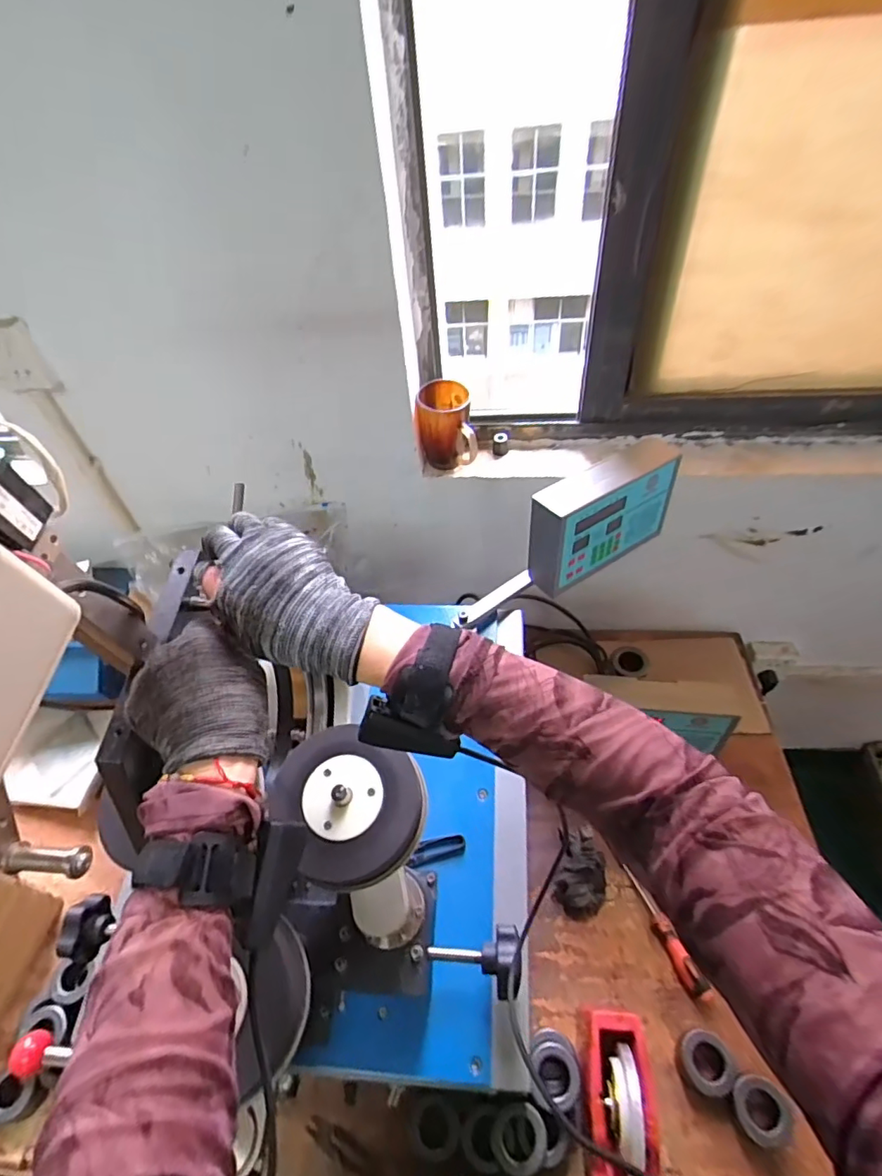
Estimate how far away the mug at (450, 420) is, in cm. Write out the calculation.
Endpoints: (437, 379), (453, 470)
Real size ~ 14.3 cm
Size in the image = sqrt((453 - 437)**2 + (470 - 379)**2) = 92 px
Focal length ~ 550 px
Depth = focal length * real size / size in the image = 550 * 14.3 / 92 = 85.5 cm
